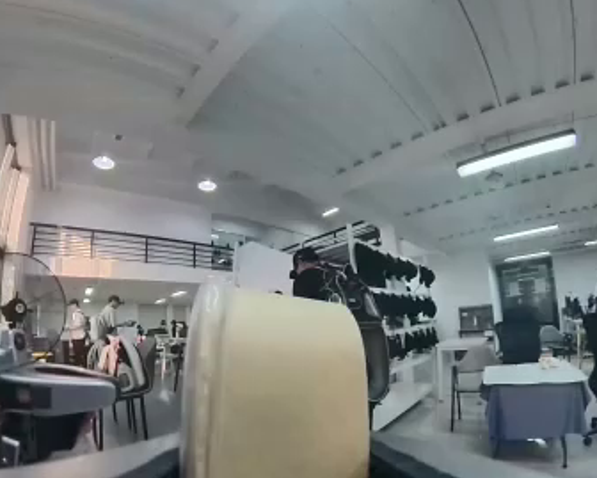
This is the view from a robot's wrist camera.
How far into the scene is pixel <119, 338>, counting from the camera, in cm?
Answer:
164.1 centimetres
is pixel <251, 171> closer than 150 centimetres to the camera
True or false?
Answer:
False
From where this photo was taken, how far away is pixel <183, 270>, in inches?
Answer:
273.7 inches
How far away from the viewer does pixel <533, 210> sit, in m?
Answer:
3.952 metres
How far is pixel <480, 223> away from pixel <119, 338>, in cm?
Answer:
578.1 centimetres
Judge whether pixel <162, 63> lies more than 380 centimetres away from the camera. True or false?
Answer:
False
